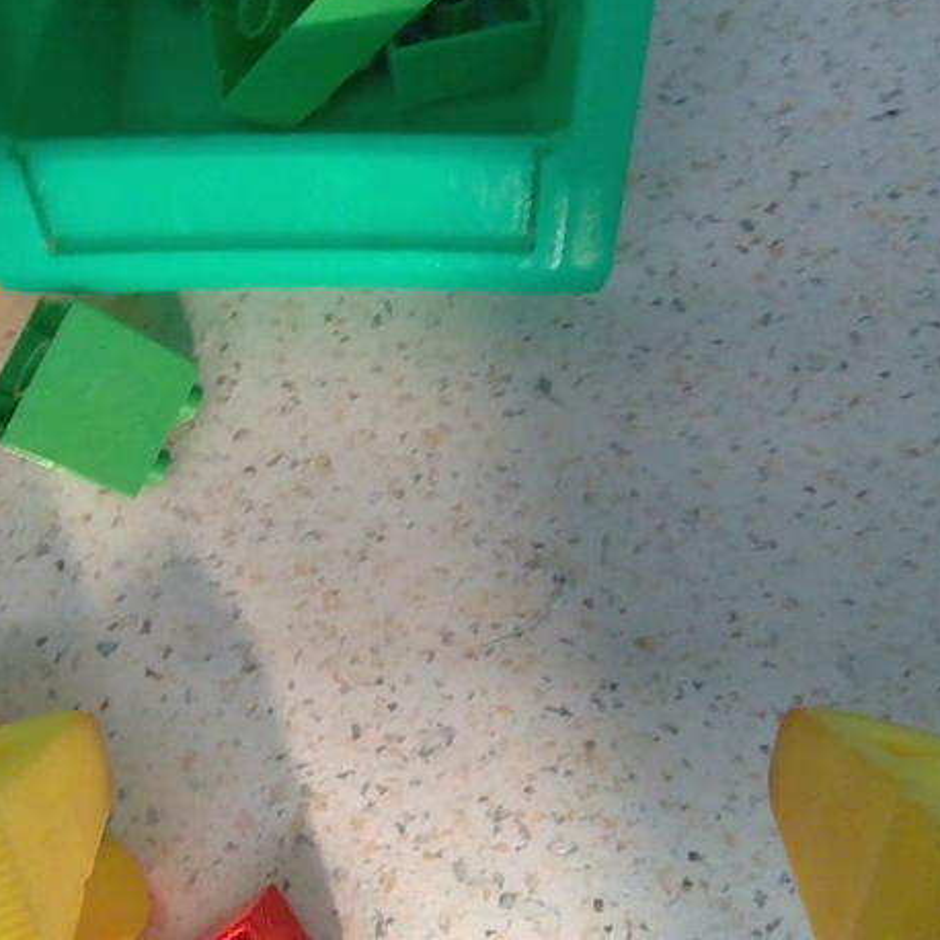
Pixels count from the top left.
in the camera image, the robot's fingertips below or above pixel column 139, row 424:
below
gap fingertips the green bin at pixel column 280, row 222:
98 mm
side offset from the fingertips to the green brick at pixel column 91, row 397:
left 67 mm
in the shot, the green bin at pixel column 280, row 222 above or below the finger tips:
above
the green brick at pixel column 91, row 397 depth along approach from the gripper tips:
77 mm
